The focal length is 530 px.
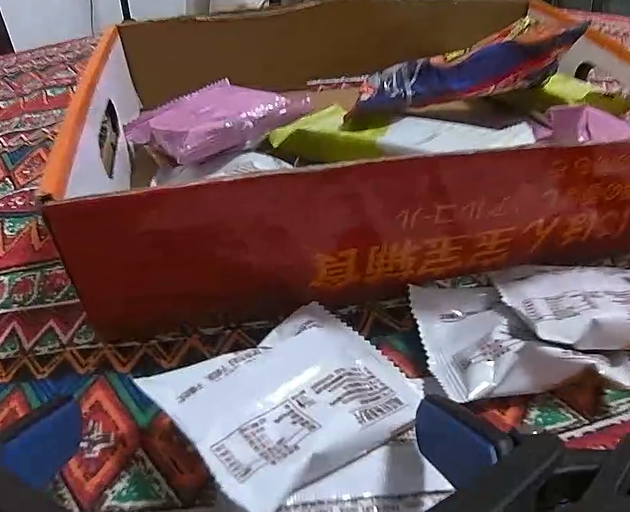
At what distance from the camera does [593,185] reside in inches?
7.68

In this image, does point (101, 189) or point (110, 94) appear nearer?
point (101, 189)

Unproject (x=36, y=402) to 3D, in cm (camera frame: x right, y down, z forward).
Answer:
(-10.5, 5.6, 17.4)

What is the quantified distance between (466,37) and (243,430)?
1.164 feet

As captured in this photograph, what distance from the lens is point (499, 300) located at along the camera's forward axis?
7.88 inches

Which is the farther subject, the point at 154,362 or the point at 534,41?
the point at 534,41

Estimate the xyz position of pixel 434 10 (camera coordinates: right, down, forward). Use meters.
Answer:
(0.094, -0.184, 0.359)

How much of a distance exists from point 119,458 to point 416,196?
0.135m

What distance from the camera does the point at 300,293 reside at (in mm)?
200

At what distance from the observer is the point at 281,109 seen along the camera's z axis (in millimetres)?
259

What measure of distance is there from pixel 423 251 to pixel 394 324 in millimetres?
31

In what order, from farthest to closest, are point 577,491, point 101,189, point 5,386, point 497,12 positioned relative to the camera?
point 497,12 > point 101,189 > point 5,386 > point 577,491

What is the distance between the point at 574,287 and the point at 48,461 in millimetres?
191

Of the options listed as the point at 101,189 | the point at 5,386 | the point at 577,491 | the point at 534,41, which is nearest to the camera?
the point at 577,491

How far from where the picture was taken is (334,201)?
172 mm

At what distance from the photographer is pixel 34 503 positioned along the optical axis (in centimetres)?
6.3

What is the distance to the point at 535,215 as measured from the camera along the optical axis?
199mm

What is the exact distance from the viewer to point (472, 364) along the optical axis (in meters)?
0.172

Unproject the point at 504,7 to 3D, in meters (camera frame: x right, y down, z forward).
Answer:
(0.156, -0.197, 0.368)

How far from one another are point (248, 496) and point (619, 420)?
141 millimetres

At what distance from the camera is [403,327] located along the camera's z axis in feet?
0.669

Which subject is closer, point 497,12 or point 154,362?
point 154,362

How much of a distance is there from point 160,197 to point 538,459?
0.417 feet
